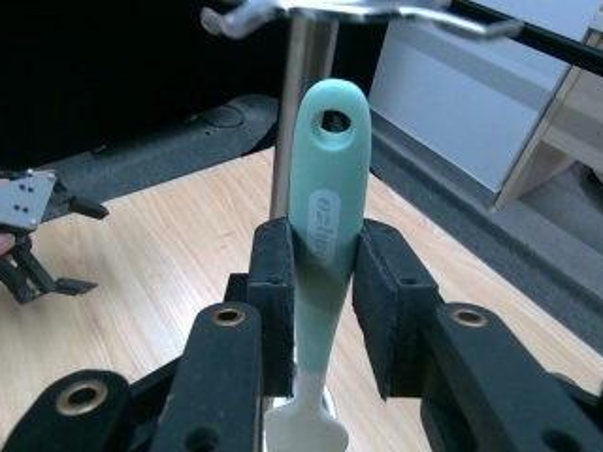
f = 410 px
Query: Is the surface at (436, 240) more remote from the camera than the surface at (445, 115)?
Result: no
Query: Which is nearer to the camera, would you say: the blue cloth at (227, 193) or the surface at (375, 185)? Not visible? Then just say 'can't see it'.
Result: can't see it
Query: Give me the range from the camera to the teal-handled spatula at (323, 226). Not visible? Then just say 'can't see it'.
Result: 98 millimeters
Query: The surface at (157, 104) closer than 850 millimeters to the lens?
Result: no
